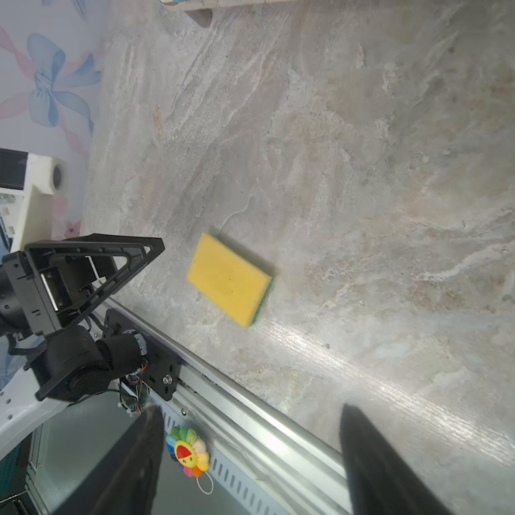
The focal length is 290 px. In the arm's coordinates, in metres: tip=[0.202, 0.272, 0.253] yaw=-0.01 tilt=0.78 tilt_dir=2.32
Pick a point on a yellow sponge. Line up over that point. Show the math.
Yellow sponge: at (225, 277)
Where the gripper would land: (380, 324)
Error right in the picture ~ -0.177 m
Error up in the picture ~ 0.044 m
Picture right, in the arm's axes = (cos(yaw), sin(yaw)) = (cos(-0.01), sin(-0.01)) = (1.000, -0.010)
Picture up, in the arm's axes = (-sin(yaw), cos(yaw)) = (0.010, 1.000)
Move = error right * picture right + error up * picture up = -0.177 * (1.000, -0.010) + 0.044 * (0.010, 1.000) = (-0.177, 0.046) m
Goal = tip + move = (0.202, 0.272) + (-0.177, 0.046) = (0.025, 0.318) m
Length of the move = sqrt((-0.177)**2 + 0.046**2) = 0.183 m
Already lined up (within 0.02 m)? 0.183 >= 0.02, so no
